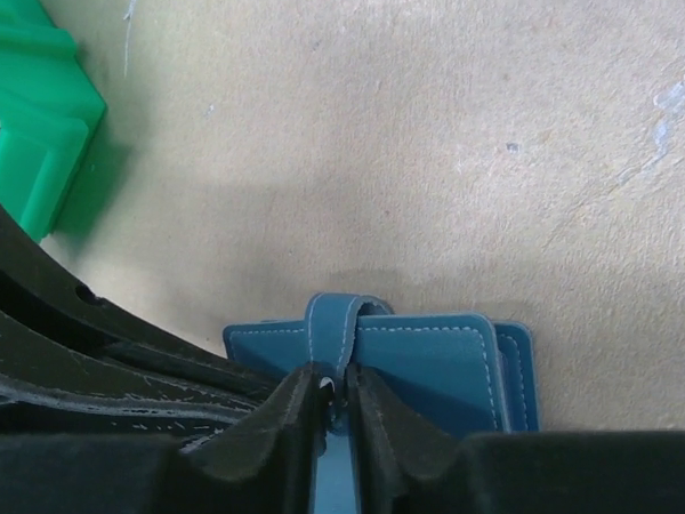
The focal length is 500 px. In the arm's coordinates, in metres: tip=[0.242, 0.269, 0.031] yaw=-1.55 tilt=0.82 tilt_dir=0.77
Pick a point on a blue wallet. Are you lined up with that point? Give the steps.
Blue wallet: at (451, 360)
Spot straight below the gripper: (335, 360)
Offset right in the picture ≈ 0.035 m
Offset up in the picture ≈ 0.007 m
Picture right, in the arm's axes = (cos(yaw), sin(yaw)) = (cos(-1.55), sin(-1.55)) = (0.021, -1.000)
Picture up, in the arm's axes = (-sin(yaw), cos(yaw)) = (1.000, 0.021)
Move = offset right · picture right + offset up · picture up = 0.035 · (0.021, -1.000) + 0.007 · (1.000, 0.021) = (0.008, -0.035) m
Goal = tip + move = (0.242, 0.269) + (0.008, -0.035) = (0.250, 0.234) m
Distance to move = √(0.008² + (-0.035)²) = 0.036 m
Lined up (within 0.02 m)? 0.036 ≥ 0.02, so no
